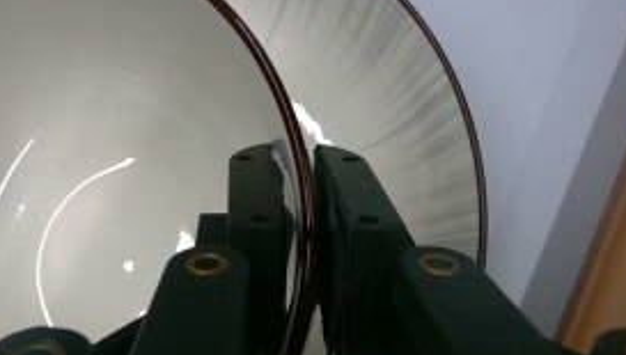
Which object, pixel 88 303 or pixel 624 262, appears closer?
pixel 624 262

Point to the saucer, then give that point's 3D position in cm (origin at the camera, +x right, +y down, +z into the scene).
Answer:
(416, 120), at (2.5, -1.4, 12.7)

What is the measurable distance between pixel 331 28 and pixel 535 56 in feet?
0.198

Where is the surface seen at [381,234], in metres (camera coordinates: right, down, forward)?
(0.011, 0.009, 0.082)

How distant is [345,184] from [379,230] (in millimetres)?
17

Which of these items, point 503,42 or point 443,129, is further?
point 503,42

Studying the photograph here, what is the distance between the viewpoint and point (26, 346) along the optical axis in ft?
0.185

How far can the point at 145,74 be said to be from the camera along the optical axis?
0.438 ft

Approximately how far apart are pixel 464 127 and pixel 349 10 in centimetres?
4.5

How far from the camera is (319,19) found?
0.465 ft

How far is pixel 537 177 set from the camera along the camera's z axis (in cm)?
14.4

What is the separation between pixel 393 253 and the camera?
8.2 cm

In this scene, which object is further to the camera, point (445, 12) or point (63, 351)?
point (445, 12)

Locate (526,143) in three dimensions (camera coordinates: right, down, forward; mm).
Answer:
(59, -9, 147)

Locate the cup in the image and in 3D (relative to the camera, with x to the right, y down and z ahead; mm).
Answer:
(1, 168), at (-100, -3, 150)

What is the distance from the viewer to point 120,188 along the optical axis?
0.151 m

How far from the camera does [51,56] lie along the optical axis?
0.428ft

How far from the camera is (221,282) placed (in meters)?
0.069

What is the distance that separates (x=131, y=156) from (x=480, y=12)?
0.114 meters
